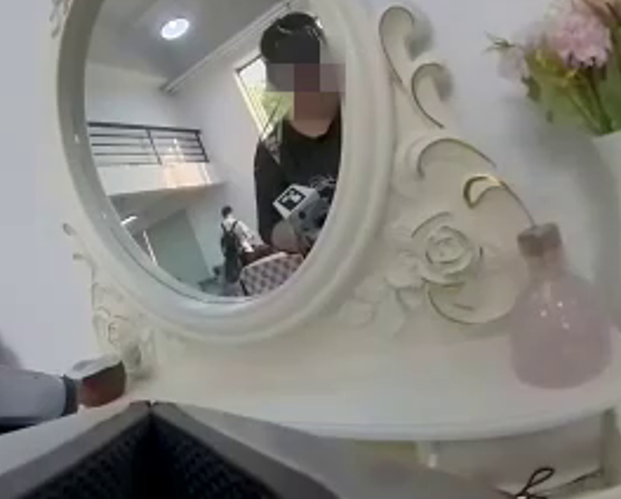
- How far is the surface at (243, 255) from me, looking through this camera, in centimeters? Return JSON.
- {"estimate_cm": 48.6}
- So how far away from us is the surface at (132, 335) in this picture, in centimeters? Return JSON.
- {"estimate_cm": 53.1}
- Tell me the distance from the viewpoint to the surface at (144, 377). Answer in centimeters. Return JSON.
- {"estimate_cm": 54.2}
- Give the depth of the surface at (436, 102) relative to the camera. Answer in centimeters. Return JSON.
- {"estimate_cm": 33.7}
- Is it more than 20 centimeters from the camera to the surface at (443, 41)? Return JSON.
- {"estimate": true}
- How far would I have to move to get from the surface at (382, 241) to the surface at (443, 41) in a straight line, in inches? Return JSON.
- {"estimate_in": 7.8}
